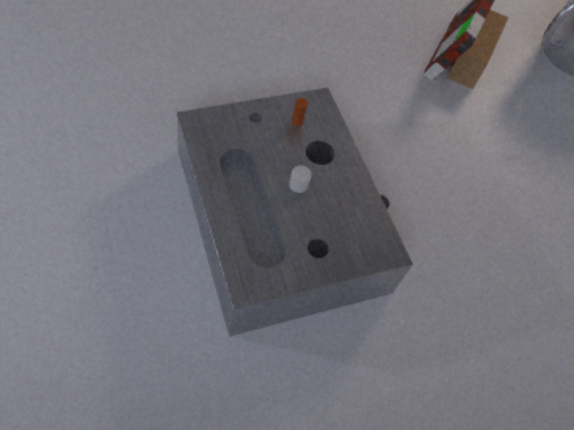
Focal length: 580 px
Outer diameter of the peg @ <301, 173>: 1.7 centimeters
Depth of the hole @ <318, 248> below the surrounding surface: 2.6 centimeters
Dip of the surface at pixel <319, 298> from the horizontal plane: 90°
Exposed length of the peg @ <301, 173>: 1.7 centimeters
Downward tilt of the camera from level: 59°
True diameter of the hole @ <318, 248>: 1.8 centimeters
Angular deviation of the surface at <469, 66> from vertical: 1°
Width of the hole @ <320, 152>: 2.8 centimeters
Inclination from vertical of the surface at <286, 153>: 90°
